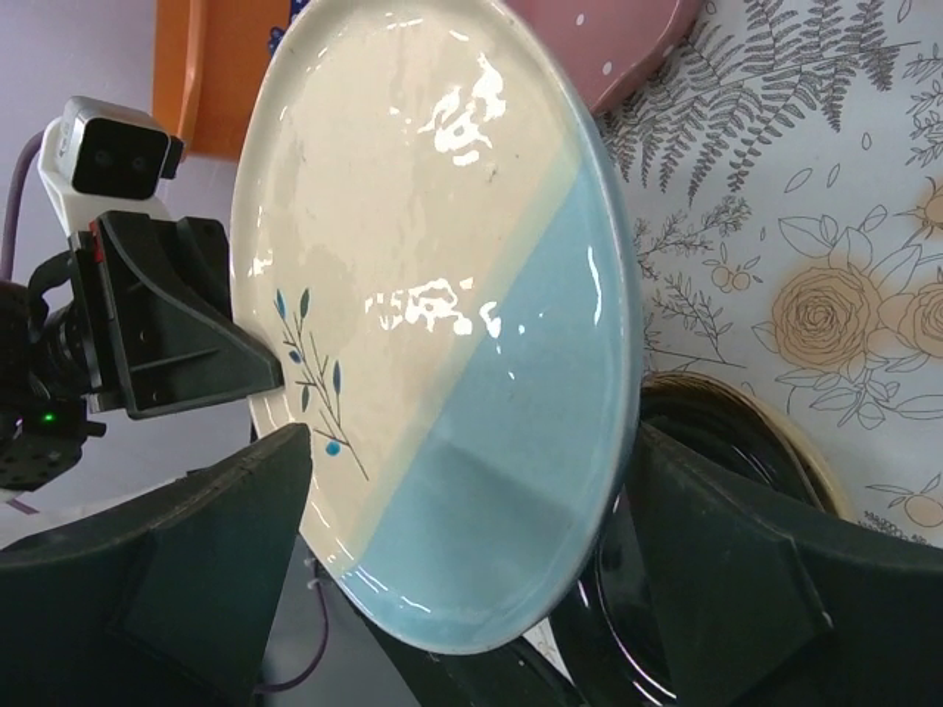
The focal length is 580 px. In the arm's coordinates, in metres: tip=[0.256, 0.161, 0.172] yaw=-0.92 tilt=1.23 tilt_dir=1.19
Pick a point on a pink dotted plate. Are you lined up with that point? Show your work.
Pink dotted plate: pixel (610, 44)
Going straight down, the gripper lands at: (493, 433)
Error right in the image: about -0.076 m (measured parallel to the ground, though from here the point appears right of the landing spot)
Error up in the image: about 0.197 m
Image right, in the arm's axes = (cos(yaw), sin(yaw)) = (cos(-0.92), sin(-0.92)) = (0.606, -0.796)
Image up, in the arm's axes = (-sin(yaw), cos(yaw)) = (0.796, 0.606)
Move = error right * image right + error up * image up = -0.076 * (0.606, -0.796) + 0.197 * (0.796, 0.606) = (0.111, 0.180) m
Goal = tip + move = (0.256, 0.161) + (0.111, 0.180) = (0.367, 0.341) m
Distance to move = sqrt(0.111^2 + 0.180^2) = 0.211 m
Lined up (within 0.02 m)? 0.211 >= 0.02, so no
